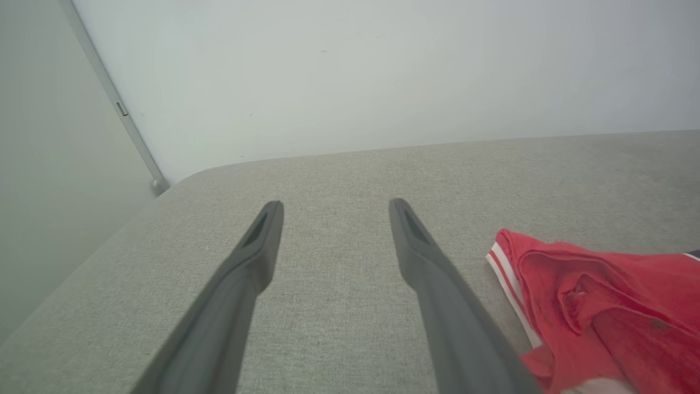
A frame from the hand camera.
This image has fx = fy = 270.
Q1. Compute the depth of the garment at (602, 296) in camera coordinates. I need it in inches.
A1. 5.7

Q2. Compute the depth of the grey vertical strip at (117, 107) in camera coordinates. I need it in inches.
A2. 27.4

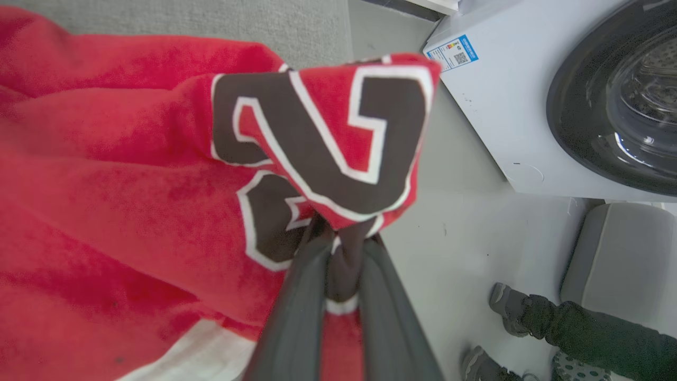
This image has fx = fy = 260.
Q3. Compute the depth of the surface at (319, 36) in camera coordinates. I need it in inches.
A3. 6.4

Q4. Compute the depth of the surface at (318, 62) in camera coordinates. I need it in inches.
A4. 6.4

